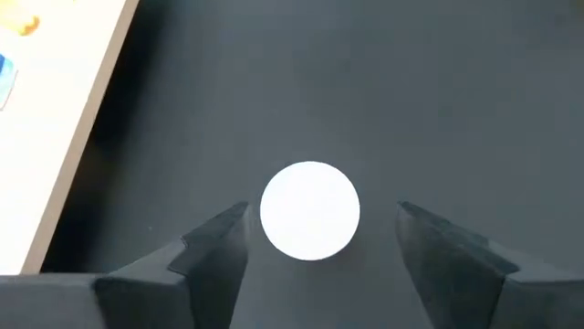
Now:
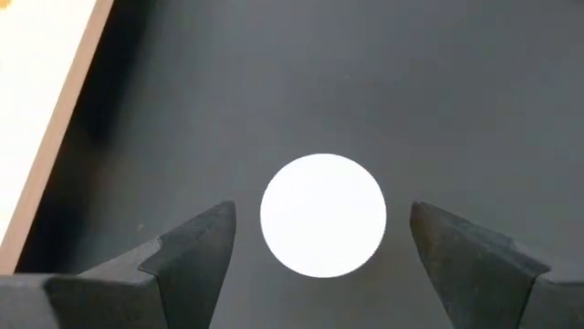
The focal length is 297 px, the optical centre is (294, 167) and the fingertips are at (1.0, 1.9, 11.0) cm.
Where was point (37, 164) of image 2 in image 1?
[65, 167]
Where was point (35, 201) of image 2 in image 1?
[60, 203]
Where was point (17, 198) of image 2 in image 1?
[46, 201]
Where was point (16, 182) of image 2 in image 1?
[47, 185]
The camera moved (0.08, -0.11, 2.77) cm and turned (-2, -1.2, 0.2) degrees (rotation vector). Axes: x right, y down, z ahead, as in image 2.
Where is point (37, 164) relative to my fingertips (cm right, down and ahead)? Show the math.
Same point in image 1: (65, 167)
Lens distortion: small
With the camera's turn undone = (65, 167) rotated by (2, 1.2, -0.2) degrees = (75, 157)
Parallax in x = 75 - 37 = 38 px
Pixels from centre = 75 - 294 = -219 px
Depth = (focal length · move right - pixels from centre · move ahead) / parallax = (297 · 0.08 - (-219) · 2.77) / 38 = (23.76 - (-606.63)) / 38 = 630.39 / 38 = 16.6 cm
Right of the camera ≈ -14.6 cm
Down from the camera ≈ -0.1 cm
Offset = (right, down, depth) - fingertips = (-14.6, -0.1, 16.6) - (1.0, 1.9, 11.0) = (-15.6, -2.0, 5.6) cm
Would closing now pinch that exact spot? no
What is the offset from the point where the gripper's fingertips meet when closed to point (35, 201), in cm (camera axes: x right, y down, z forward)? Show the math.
Same point in image 1: (60, 203)
Lens distortion: small
With the camera's turn undone = (60, 203) rotated by (2, 1.2, -0.2) degrees = (71, 193)
Parallax in x = 71 - 35 = 36 px
Pixels from centre = 71 - 294 = -223 px
Depth = (focal length · move right - pixels from centre · move ahead) / parallax = (297 · 0.08 - (-223) · 2.77) / 36 = (23.76 - (-617.71)) / 36 = 641.47 / 36 = 17.8 cm
Right of the camera ≈ -15.8 cm
Down from the camera ≈ 2.1 cm
Offset = (right, down, depth) - fingertips = (-15.8, 2.1, 17.8) - (1.0, 1.9, 11.0) = (-16.8, 0.2, 6.8) cm
Would closing now pinch that exact spot? no
